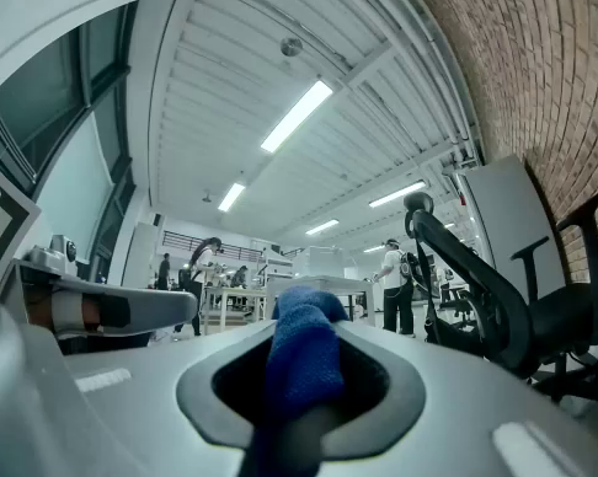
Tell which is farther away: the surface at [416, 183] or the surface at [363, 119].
surface at [416, 183]
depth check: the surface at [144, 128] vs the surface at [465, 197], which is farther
surface at [144, 128]
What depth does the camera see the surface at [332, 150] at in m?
2.76
